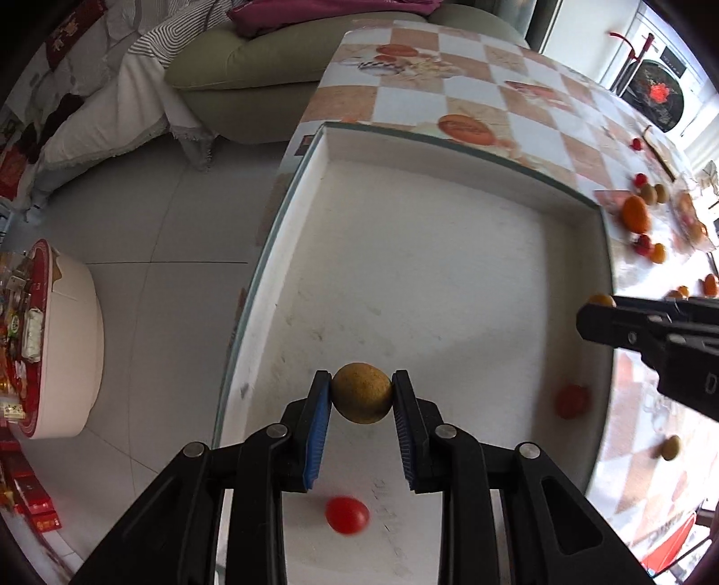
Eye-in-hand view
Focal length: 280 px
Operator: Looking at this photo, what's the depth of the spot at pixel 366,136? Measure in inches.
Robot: 6.2 inches
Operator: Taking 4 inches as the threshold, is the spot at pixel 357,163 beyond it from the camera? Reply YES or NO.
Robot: YES
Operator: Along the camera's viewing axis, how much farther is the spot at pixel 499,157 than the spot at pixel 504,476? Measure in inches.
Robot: 3.3 inches
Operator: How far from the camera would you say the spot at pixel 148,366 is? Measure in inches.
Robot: 28.3 inches
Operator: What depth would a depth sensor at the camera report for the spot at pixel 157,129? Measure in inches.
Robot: 26.5 inches
